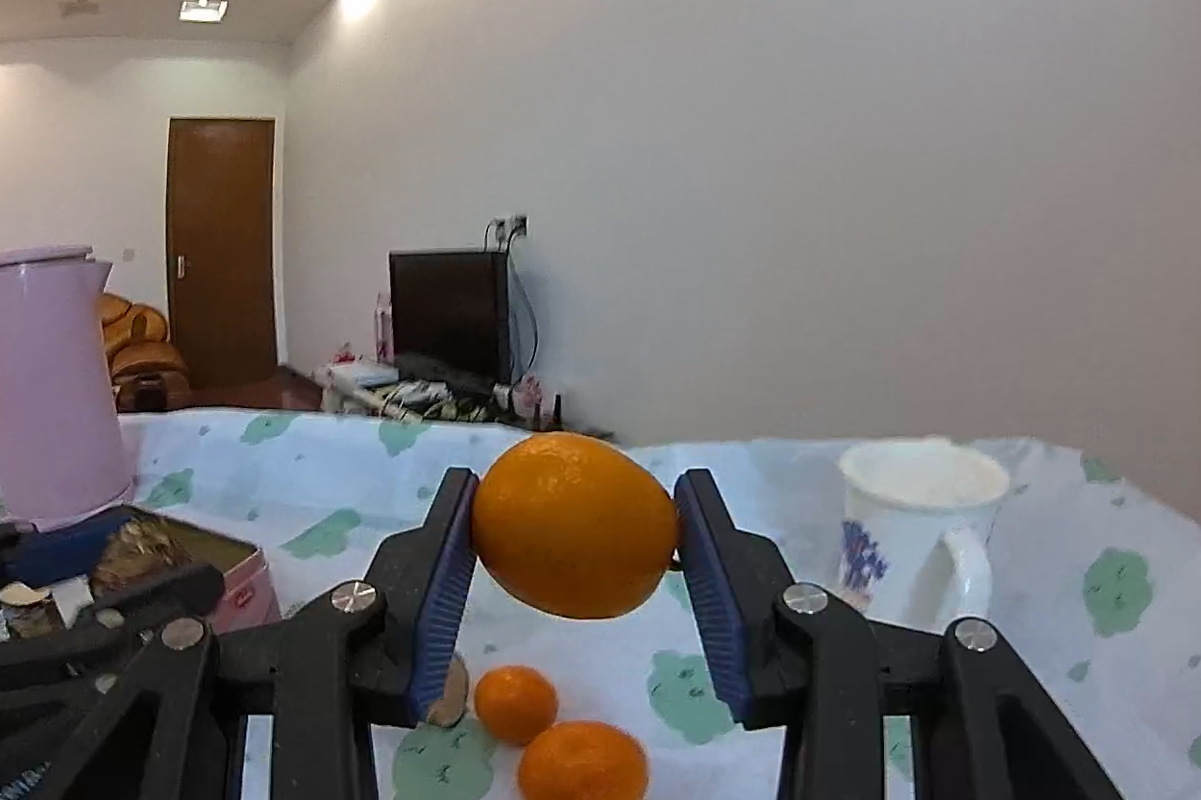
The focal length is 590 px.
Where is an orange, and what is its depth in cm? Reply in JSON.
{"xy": [575, 526], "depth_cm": 9.8}
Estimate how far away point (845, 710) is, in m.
0.053
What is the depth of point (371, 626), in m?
0.071
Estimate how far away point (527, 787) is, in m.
0.163
